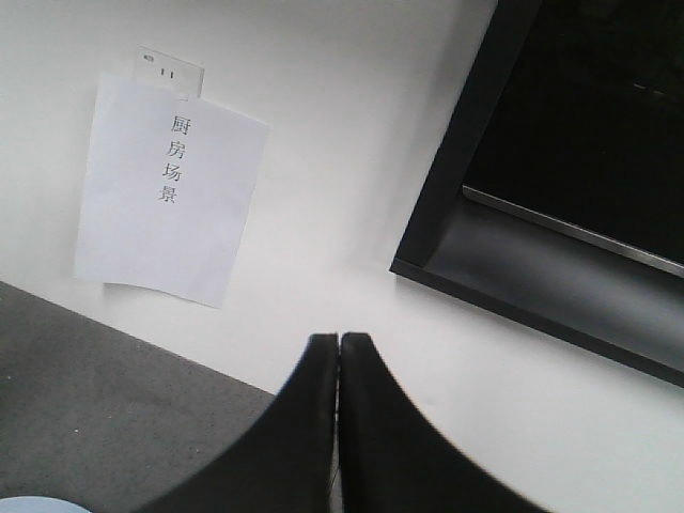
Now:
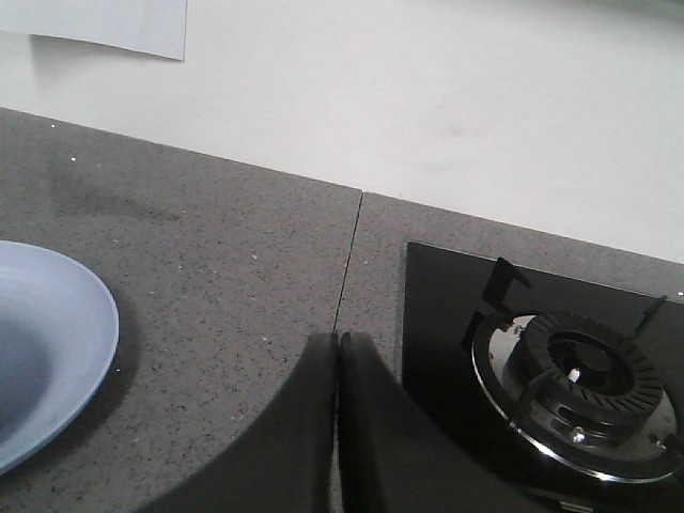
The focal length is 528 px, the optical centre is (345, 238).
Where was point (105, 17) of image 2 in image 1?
[165, 277]
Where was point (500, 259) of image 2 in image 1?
out of view
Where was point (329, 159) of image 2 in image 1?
hidden
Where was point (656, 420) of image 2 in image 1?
out of view
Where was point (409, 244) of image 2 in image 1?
hidden
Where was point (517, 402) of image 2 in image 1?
out of view
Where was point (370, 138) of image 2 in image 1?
hidden
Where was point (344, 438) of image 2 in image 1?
on the gripper
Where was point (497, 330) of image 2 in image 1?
out of view
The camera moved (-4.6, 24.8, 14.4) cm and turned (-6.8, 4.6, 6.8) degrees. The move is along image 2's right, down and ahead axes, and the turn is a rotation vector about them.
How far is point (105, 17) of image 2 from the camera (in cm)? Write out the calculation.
Same point in image 1: (165, 277)
Lens distortion: small
Without the rotation = (165, 277) rotated by (6.8, -4.6, -6.8) degrees = (120, 239)
Disparity in y = 239 - 17 = 222 px
Pixels from centre = 239 - 238 = 1 px
Depth = (focal length × move down - pixels from centre × move ahead) / disparity = (528 × 24.8 - 1 × 14.4) / 222 = (13094.4 - 14.4) / 222 = 13080 / 222 = 58.9 cm
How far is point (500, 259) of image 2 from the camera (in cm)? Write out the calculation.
Same point in image 1: out of view, so can't triangulate
Estimated depth ≈ 48.9 cm
